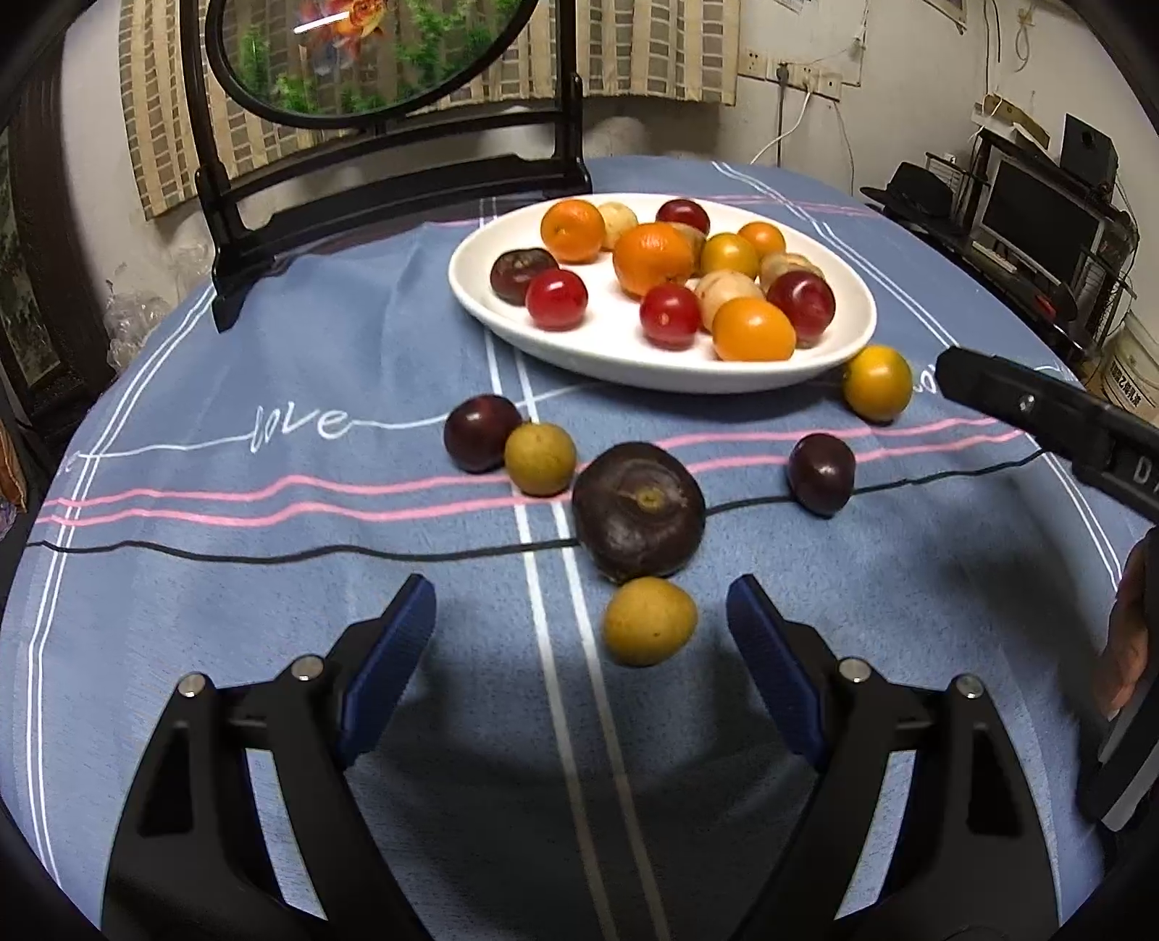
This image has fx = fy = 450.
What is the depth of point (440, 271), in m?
0.286
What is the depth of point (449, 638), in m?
0.128
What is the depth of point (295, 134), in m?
0.580
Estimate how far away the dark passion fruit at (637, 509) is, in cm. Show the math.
Physical span ≈ 4.6 cm
Edge pixels: (601, 453), (677, 572)
Apparent span = √((677 - 601)² + (572 - 453)²) = 141 px
Depth = focal length × physical span / apparent span = 450 × 4.6 / 141 = 14.7 cm
